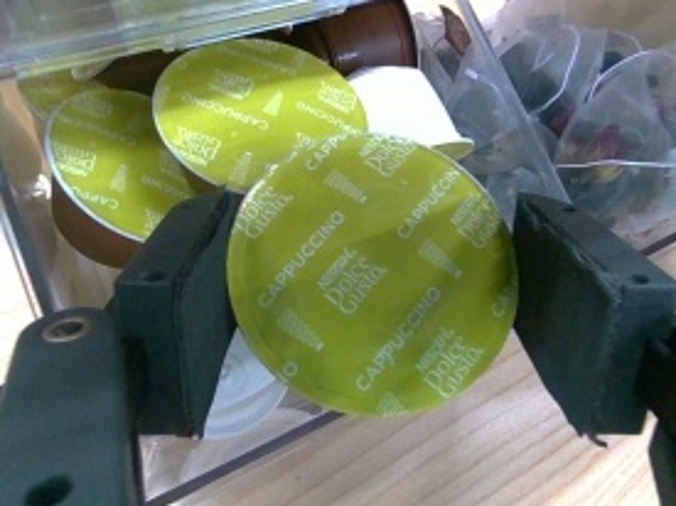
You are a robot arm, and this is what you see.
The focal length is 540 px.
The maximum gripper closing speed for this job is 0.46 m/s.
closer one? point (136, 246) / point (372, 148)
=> point (372, 148)
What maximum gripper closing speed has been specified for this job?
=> The specified maximum gripper closing speed is 0.46 m/s.
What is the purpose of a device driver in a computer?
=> A device driver allows the operating system to communicate with a particular piece of hardware.
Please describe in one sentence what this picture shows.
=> A gripper with dark jaws holds a green-lidded coffee capsule above a clear container of similar capsules on a light wooden surface.
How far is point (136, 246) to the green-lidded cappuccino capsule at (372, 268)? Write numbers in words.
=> seven centimetres
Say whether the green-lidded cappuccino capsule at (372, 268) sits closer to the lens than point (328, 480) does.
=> yes
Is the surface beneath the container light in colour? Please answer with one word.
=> Yes
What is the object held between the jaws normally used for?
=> It is normally used to prepare a hot drink in a capsule coffee machine.
